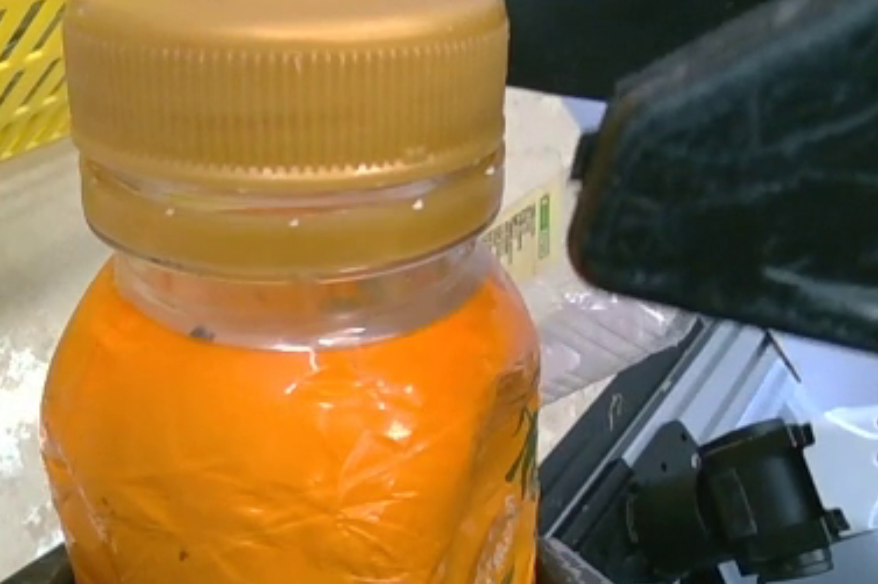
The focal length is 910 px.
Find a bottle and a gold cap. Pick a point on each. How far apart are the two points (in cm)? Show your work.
Bottle: at (292, 410), depth ~ 7.9 cm
Gold cap: at (280, 112), depth ~ 6.7 cm
Difference across the image ~ 2.2 cm
Depth difference = 7.9 - 6.7 = 1.2 cm
Distance = sqrt(difference across the image**2 + depth difference**2) = sqrt(2.2**2 + 1.2**2) = 2.5 cm
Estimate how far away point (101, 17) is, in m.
0.07
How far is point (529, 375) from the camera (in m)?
0.10
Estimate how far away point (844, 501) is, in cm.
47.5
